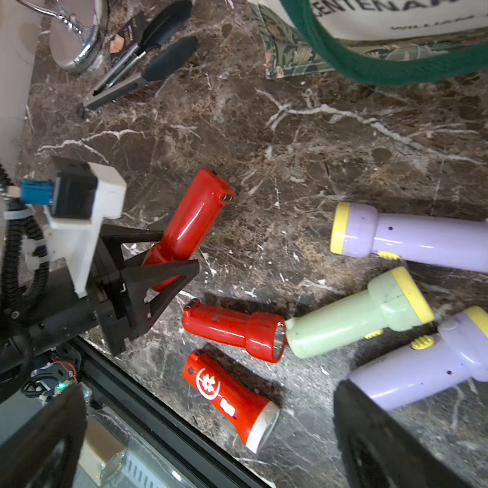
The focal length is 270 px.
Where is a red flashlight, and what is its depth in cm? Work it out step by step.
Pixel: (249, 410)
Opposite edges: (185, 365), (270, 432)
Size in pixels = sqrt((270 - 185)**2 + (432 - 365)**2) = 108 px
Actual size ~ 11.4 cm
Depth = focal length * actual size / size in pixels = 270 * 11.4 / 108 = 28.5 cm
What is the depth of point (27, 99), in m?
0.600
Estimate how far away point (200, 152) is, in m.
0.370
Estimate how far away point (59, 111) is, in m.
0.539
